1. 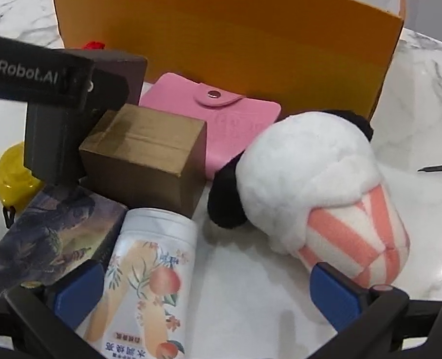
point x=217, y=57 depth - 259 mm.
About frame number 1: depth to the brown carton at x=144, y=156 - 181 mm.
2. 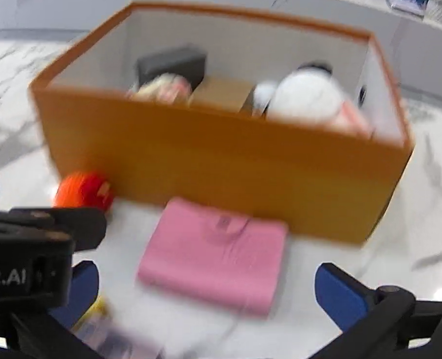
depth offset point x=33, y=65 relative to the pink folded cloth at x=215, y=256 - 254 mm.
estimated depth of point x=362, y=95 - 398 mm.
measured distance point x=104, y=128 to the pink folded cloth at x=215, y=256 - 129 mm.
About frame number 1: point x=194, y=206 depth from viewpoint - 223 mm.
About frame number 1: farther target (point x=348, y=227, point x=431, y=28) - Point x=431, y=28.
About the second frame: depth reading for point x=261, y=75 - 439 mm.
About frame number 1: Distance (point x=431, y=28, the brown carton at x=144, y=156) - 1465 mm.
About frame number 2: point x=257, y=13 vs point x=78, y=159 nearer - Point x=78, y=159.
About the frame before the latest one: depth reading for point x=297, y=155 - 177 mm.
